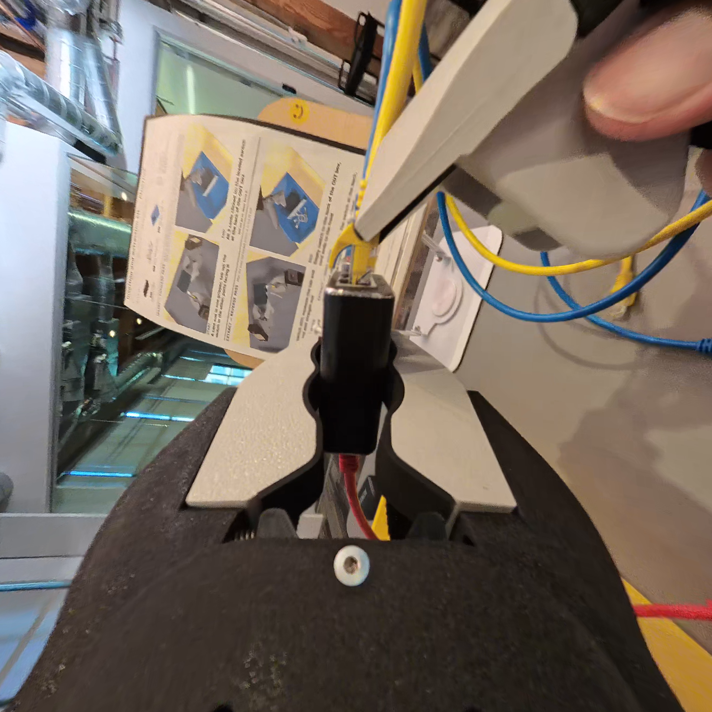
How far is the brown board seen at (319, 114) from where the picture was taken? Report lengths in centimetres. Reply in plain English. The brown board seen at (319, 114) sits 36.0 centimetres from the camera.
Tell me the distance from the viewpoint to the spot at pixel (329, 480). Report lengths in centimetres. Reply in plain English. The distance from the camera to the spot at pixel (329, 480) is 321.8 centimetres.
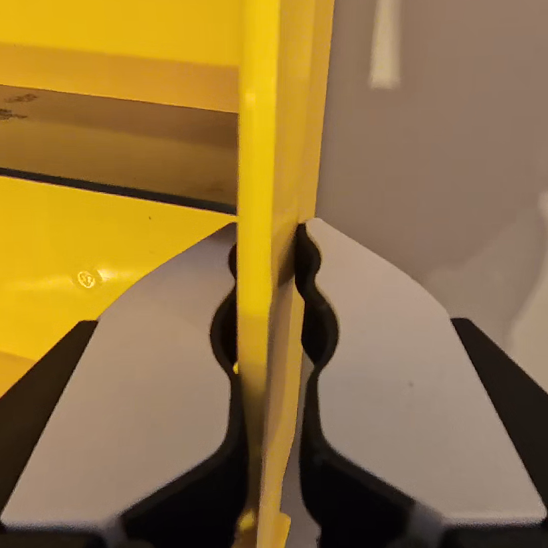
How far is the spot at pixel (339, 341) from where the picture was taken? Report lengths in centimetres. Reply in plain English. The spot at pixel (339, 341) sits 9.1 centimetres from the camera.
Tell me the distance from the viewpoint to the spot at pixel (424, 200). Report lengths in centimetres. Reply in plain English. The distance from the camera to the spot at pixel (424, 200) is 16.7 centimetres.
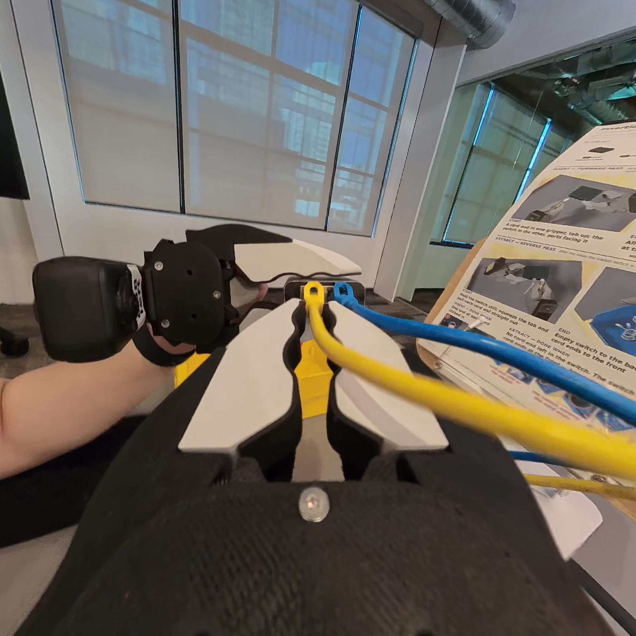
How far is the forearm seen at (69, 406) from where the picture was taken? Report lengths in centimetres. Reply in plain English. The forearm seen at (69, 406) sits 27.5 centimetres from the camera.
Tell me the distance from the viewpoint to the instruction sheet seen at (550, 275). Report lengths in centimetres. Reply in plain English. The distance from the camera to the instruction sheet seen at (550, 275) is 33.8 centimetres.
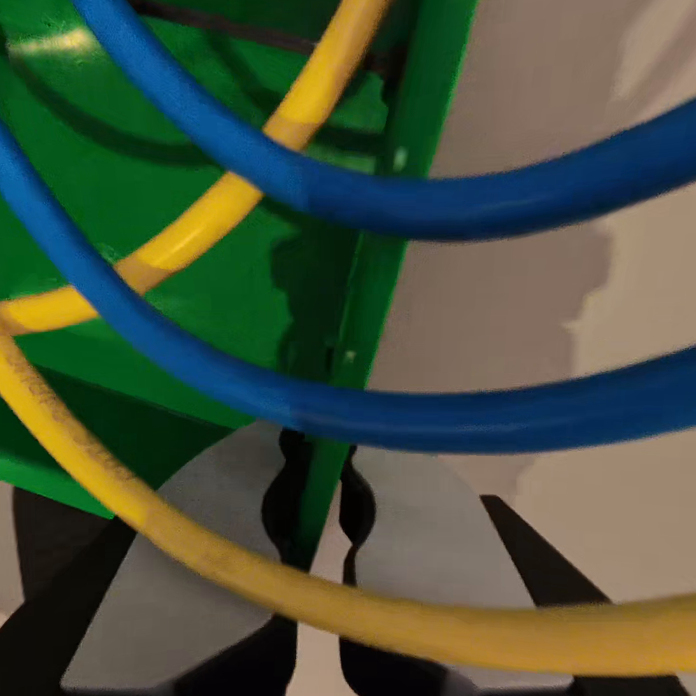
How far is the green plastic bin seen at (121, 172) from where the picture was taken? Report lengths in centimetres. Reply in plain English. The green plastic bin seen at (121, 172) sits 16.8 centimetres from the camera.
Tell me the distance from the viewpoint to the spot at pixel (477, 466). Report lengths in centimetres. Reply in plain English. The distance from the camera to the spot at pixel (477, 466) is 18.9 centimetres.
